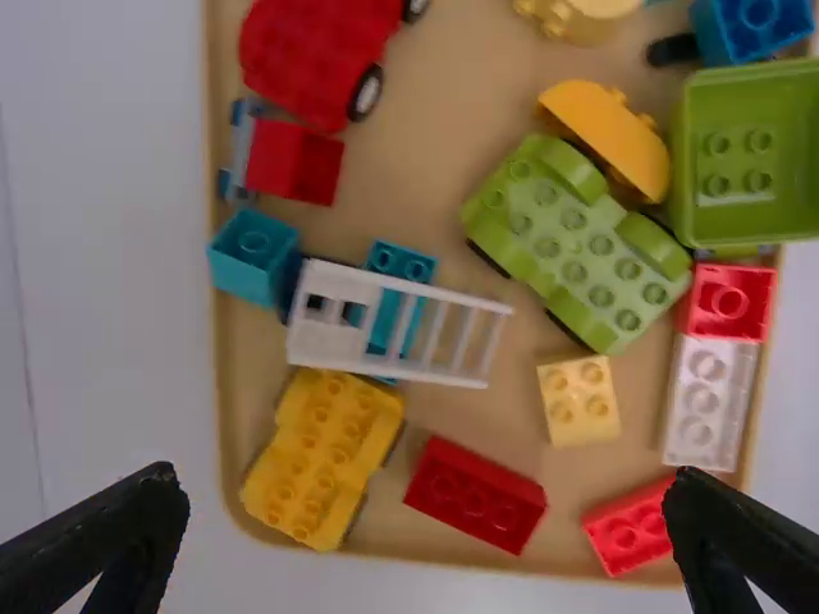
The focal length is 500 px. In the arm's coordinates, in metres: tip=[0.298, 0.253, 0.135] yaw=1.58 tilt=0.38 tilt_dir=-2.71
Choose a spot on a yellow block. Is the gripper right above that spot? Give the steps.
Yellow block: pixel (576, 386)
Where the gripper would land: (475, 344)
Error right in the picture ≈ 0.049 m
Error up in the picture ≈ -0.016 m
Picture right, in the arm's axes = (cos(yaw), sin(yaw)) = (cos(1.58), sin(1.58)) = (-0.009, 1.000)
Picture up, in the arm's axes = (-sin(yaw), cos(yaw)) = (-1.000, -0.009)
Move = error right * picture right + error up * picture up = 0.049 * (-0.009, 1.000) + (-0.016) * (-1.000, -0.009) = (0.016, 0.049) m
Target = tip + move = (0.298, 0.253) + (0.016, 0.049) = (0.314, 0.302) m
Distance to move = sqrt(0.016^2 + 0.049^2) = 0.052 m
Lined up (within 0.02 m)? 0.052 >= 0.02, so no
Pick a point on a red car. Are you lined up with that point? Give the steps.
Red car: pixel (311, 54)
Where the gripper would land: (475, 344)
Error right in the picture ≈ -0.070 m
Error up in the picture ≈ 0.135 m
Picture right, in the arm's axes = (cos(yaw), sin(yaw)) = (cos(1.58), sin(1.58)) = (-0.009, 1.000)
Picture up, in the arm's axes = (-sin(yaw), cos(yaw)) = (-1.000, -0.009)
Move = error right * picture right + error up * picture up = -0.070 * (-0.009, 1.000) + 0.135 * (-1.000, -0.009) = (-0.134, -0.071) m
Target = tip + move = (0.298, 0.253) + (-0.134, -0.071) = (0.164, 0.182) m
Distance to move = sqrt((-0.134)^2 + (-0.071)^2) = 0.152 m
Lined up (within 0.02 m)? 0.152 >= 0.02, so no
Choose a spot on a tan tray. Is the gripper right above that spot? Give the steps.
Tan tray: pixel (467, 70)
Where the gripper would land: (475, 344)
Error right in the picture ≈ -0.003 m
Error up in the picture ≈ 0.132 m
Picture right, in the arm's axes = (cos(yaw), sin(yaw)) = (cos(1.58), sin(1.58)) = (-0.009, 1.000)
Picture up, in the arm's axes = (-sin(yaw), cos(yaw)) = (-1.000, -0.009)
Move = error right * picture right + error up * picture up = -0.003 * (-0.009, 1.000) + 0.132 * (-1.000, -0.009) = (-0.132, -0.004) m
Target = tip + move = (0.298, 0.253) + (-0.132, -0.004) = (0.166, 0.249) m
Distance to move = sqrt((-0.132)^2 + (-0.004)^2) = 0.132 m
Lined up (within 0.02 m)? 0.132 >= 0.02, so no
